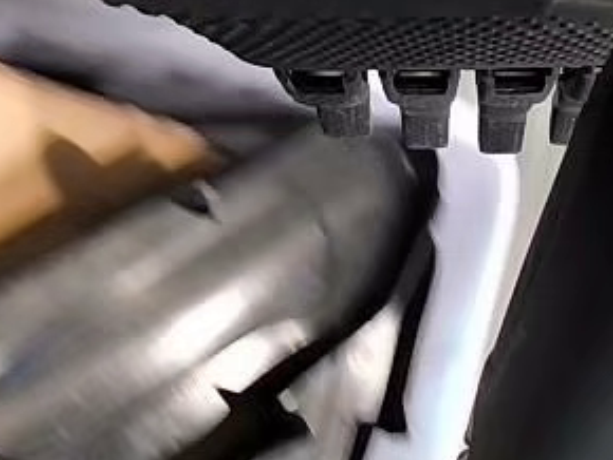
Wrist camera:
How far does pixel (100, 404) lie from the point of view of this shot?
0.270 metres
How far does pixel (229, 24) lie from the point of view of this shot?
0.090 metres
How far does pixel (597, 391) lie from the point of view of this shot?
0.066 metres
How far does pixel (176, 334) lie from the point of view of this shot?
0.279 metres
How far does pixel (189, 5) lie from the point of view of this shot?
0.070 metres
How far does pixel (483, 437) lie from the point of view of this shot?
0.085 metres
